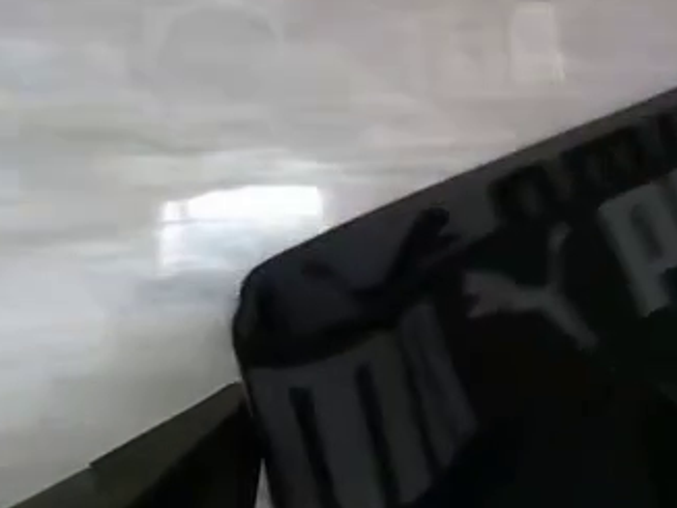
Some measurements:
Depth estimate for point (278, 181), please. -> ~13.0 centimeters
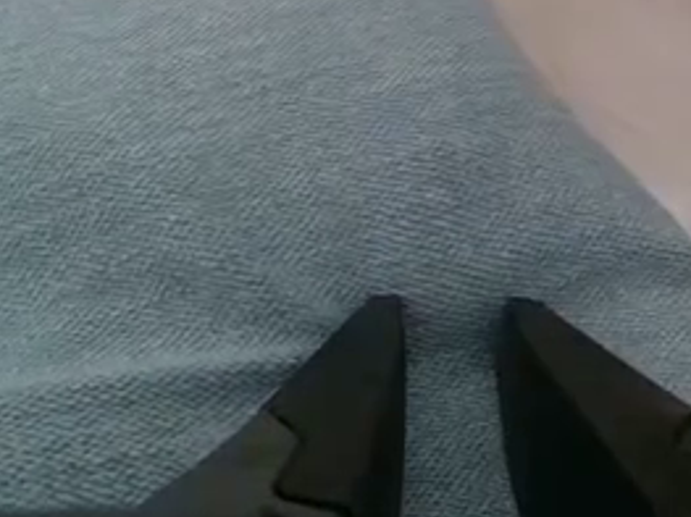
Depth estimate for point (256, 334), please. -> ~11.5 centimeters
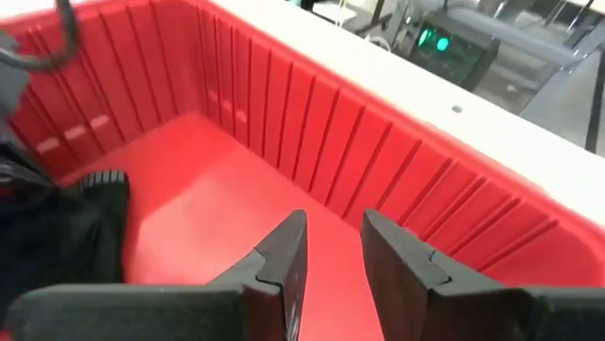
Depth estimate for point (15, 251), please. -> ~30.7 centimeters
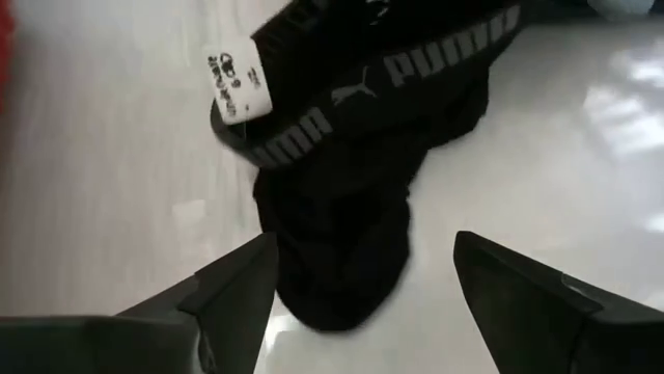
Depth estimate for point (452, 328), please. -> ~21.5 centimeters
